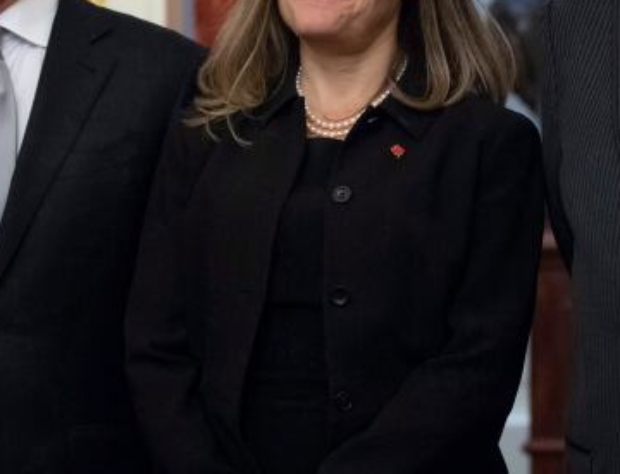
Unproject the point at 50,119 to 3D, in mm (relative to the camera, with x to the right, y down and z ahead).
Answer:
(-371, -168, 2913)

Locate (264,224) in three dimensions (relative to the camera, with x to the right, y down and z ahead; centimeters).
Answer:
(-6, -2, 275)

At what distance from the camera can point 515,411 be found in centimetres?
713

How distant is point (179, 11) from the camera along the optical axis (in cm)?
519

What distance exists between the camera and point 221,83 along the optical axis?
115 inches

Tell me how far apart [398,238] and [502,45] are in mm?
387

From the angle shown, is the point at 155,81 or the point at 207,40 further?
the point at 207,40

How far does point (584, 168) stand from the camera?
110 inches

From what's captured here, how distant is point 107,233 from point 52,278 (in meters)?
0.11

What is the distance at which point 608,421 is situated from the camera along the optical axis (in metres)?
2.71

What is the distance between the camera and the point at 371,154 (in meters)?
2.79

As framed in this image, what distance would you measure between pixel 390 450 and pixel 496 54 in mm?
626

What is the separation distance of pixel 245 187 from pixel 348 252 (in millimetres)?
184

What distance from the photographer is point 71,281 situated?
9.45ft

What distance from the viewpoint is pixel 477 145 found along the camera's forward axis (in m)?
2.79

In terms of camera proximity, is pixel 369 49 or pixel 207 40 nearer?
pixel 369 49

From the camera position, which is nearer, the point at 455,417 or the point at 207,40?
the point at 455,417

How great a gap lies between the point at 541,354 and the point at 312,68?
83.8 inches

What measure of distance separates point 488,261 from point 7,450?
2.37ft

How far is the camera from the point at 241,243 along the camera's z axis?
2.76m

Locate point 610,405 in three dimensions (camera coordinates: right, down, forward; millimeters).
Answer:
(401, 225, 2708)
